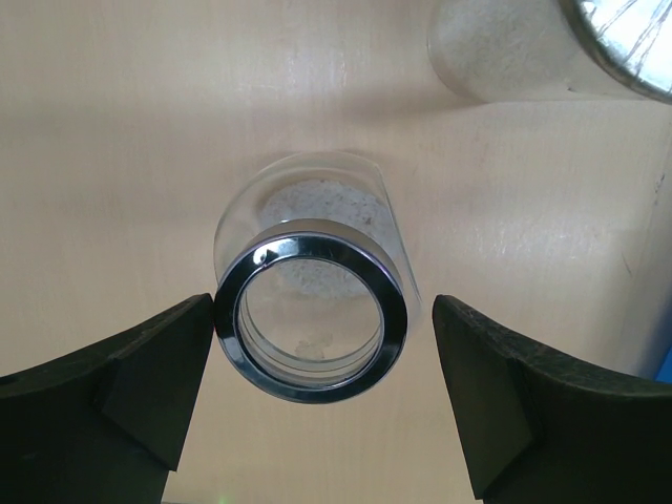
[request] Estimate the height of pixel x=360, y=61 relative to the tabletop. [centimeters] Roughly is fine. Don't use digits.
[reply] Zero centimetres
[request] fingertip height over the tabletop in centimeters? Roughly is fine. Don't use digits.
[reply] Ten centimetres
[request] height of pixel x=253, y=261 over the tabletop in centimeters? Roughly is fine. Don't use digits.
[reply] Eleven centimetres
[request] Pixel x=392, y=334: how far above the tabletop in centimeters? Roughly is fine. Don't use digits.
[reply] Eleven centimetres
